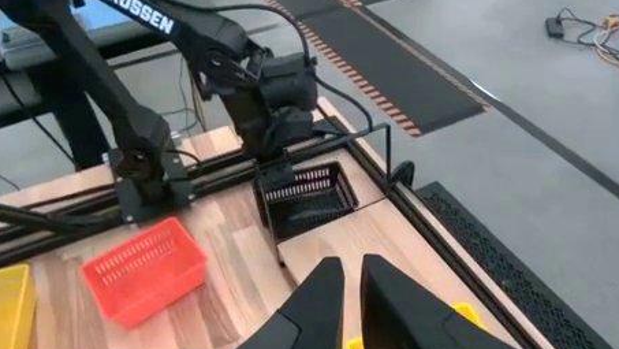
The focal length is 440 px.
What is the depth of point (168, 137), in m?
0.745
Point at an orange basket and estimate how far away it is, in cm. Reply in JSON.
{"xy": [144, 274], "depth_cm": 69.1}
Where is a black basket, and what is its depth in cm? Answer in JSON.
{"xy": [308, 203], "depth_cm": 76.9}
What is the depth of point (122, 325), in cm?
61.0
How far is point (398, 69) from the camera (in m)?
2.738
